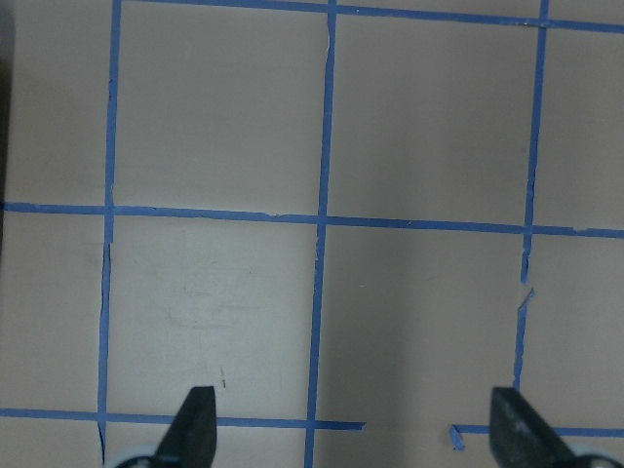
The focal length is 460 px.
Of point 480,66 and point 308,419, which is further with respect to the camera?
point 308,419

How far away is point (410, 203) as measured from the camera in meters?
0.519

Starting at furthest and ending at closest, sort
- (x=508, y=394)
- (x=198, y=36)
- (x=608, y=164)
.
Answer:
(x=608, y=164) → (x=198, y=36) → (x=508, y=394)

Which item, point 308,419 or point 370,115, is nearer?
point 370,115

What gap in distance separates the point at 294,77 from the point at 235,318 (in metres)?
0.278

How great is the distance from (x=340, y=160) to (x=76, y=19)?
0.317m

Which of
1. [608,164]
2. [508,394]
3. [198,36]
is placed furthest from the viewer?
[608,164]

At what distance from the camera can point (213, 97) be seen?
49.6 centimetres

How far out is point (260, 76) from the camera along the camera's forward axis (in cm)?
49.5

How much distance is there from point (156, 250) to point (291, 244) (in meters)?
0.151

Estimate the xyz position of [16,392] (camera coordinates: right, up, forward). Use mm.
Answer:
(-353, -186, 526)

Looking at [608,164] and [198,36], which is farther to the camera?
[608,164]

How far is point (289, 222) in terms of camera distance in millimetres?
515

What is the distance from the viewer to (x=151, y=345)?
525mm

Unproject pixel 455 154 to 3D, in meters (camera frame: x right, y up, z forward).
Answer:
(0.153, 0.088, 0.514)

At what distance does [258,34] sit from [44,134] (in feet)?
0.840

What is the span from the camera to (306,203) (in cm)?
51.4

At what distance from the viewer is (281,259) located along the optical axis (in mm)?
519

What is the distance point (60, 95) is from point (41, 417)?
14.49 inches

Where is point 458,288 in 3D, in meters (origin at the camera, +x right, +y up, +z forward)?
(0.162, -0.065, 0.535)

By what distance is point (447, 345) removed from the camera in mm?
544

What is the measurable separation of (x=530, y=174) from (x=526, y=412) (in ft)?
1.477

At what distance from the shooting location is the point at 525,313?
540 mm
